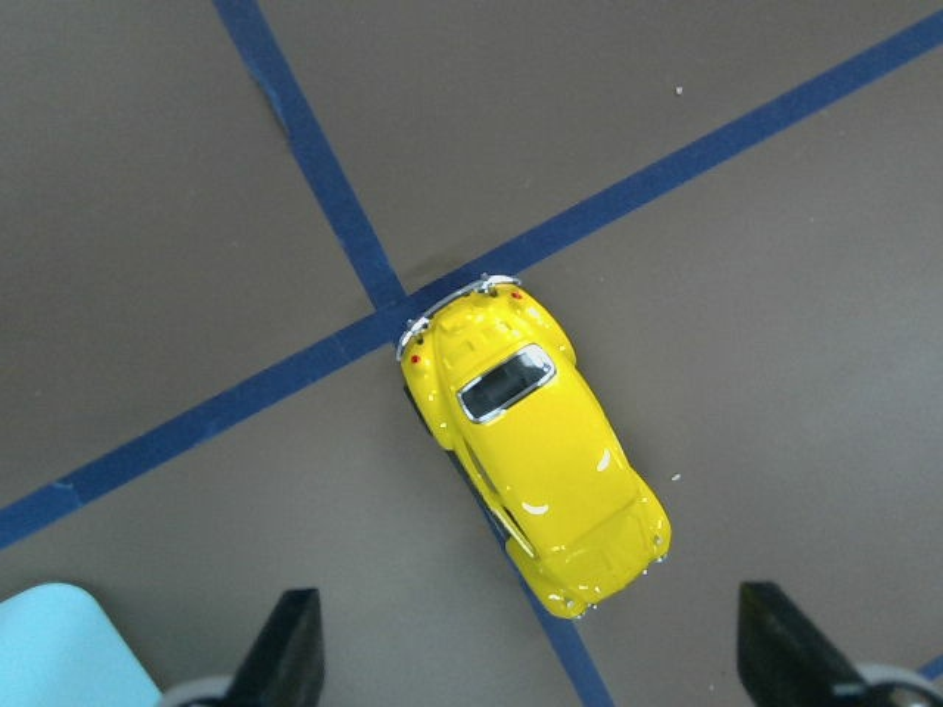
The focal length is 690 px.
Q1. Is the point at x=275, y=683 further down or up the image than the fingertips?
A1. Down.

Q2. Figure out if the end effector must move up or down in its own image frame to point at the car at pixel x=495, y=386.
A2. Up.

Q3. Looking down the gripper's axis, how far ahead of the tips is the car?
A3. Approx. 0.9in.

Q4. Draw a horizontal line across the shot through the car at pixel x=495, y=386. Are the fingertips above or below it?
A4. Below.

